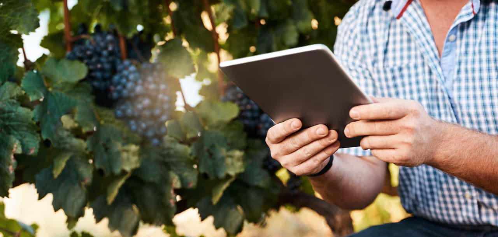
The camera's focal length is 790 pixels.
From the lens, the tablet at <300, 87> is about 1.04 m away.
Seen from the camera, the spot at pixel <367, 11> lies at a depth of 1.43 m.
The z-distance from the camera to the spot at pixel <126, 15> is 1.36 m.
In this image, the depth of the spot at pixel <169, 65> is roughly 1.38 m.
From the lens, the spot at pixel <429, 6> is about 1.36 m away.
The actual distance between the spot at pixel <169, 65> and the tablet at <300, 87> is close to 0.40 m.
